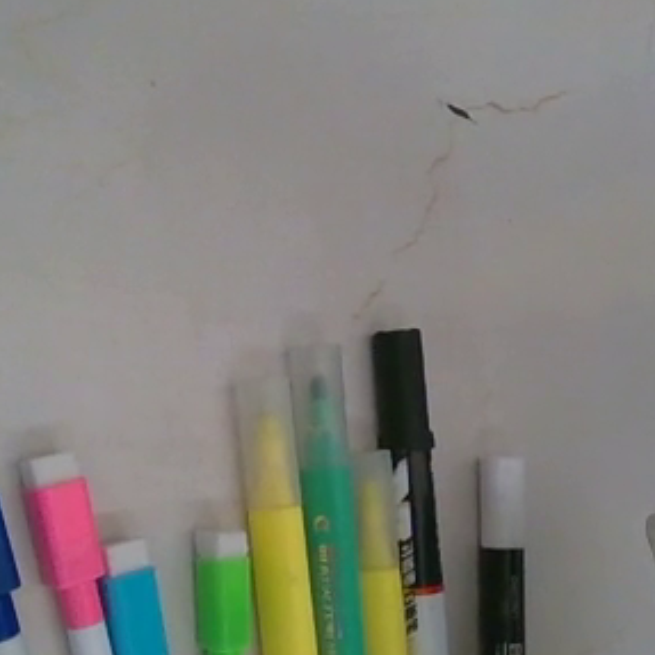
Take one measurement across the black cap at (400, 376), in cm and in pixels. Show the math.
Physical size ≈ 3.6 cm
Endpoints: (397, 332), (405, 448)
Apparent size = √((405 − 397)² + (448 − 332)²) = 116 px
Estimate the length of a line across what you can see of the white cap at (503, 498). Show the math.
Physical size ≈ 3.1 cm
Endpoints: (503, 457), (503, 548)
Apparent size = 548 − 457 = 91 px
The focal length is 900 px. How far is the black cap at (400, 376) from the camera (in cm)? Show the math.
Depth = focal length × physical size ÷ apparent size = 900 × 3.6 ÷ 116 = 27.9 cm
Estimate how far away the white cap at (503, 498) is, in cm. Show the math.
Depth = focal length × physical size ÷ apparent size = 900 × 3.1 ÷ 91 = 30.7 cm
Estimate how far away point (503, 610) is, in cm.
29.9
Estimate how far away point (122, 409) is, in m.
0.23
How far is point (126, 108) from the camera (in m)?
0.23
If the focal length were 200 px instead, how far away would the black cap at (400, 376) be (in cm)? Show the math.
Depth = focal length × physical size ÷ apparent size = 200 × 3.6 ÷ 116 = 6.2 cm
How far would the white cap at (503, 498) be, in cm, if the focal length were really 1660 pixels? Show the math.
Depth = focal length × physical size ÷ apparent size = 1660 × 3.1 ÷ 91 = 56.5 cm
